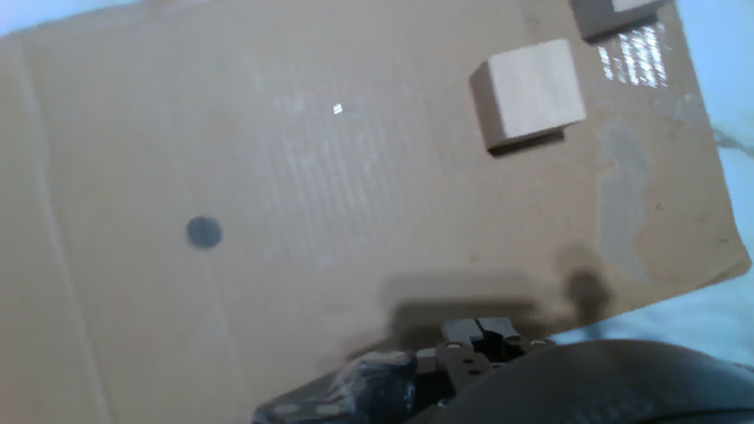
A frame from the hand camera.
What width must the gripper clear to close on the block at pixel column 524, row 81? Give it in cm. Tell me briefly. Approximately 6.3 centimetres.
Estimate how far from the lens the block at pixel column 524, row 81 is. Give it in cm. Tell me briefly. Around 31.2 centimetres.
